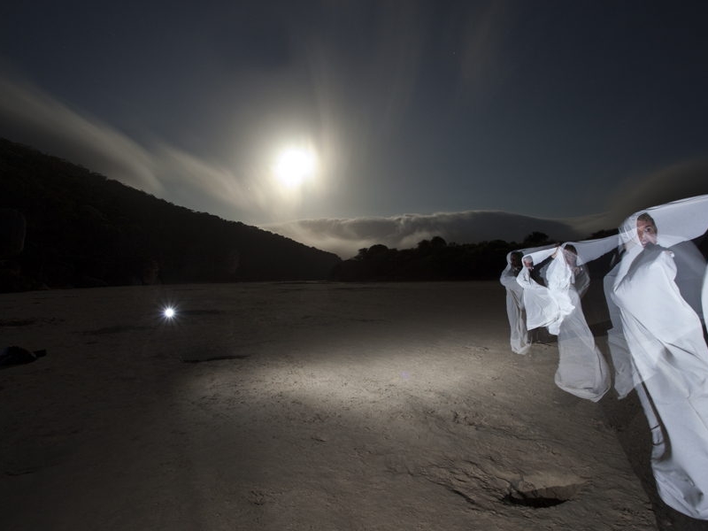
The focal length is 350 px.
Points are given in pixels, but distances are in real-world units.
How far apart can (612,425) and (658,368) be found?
125 cm

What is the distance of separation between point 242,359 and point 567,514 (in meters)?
5.01

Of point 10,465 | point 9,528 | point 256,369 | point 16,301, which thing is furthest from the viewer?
point 16,301

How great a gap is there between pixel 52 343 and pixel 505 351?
344 inches

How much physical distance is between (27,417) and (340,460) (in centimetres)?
342

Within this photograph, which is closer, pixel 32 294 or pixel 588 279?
pixel 588 279

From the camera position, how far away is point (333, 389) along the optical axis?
446 cm

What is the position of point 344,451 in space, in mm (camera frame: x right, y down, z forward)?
(-83, 1573, 2923)

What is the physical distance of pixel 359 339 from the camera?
749 cm

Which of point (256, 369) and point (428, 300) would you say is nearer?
point (256, 369)

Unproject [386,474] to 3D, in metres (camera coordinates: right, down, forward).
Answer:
(0.24, 1.56, 2.58)

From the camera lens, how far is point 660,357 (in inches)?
100

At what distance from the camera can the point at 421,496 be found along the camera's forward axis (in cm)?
232

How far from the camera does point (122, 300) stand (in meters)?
13.1

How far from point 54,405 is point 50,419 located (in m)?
0.46

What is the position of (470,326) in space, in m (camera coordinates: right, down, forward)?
(2.99, 1.58, 8.99)

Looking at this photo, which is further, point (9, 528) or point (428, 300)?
point (428, 300)

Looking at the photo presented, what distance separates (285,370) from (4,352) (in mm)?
4380

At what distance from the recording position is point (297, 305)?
12.6m

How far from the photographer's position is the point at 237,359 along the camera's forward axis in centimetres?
597

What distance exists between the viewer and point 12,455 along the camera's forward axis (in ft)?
9.33

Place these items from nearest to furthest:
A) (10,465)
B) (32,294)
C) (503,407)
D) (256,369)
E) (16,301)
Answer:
(10,465) → (503,407) → (256,369) → (16,301) → (32,294)

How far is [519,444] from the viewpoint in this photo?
304cm
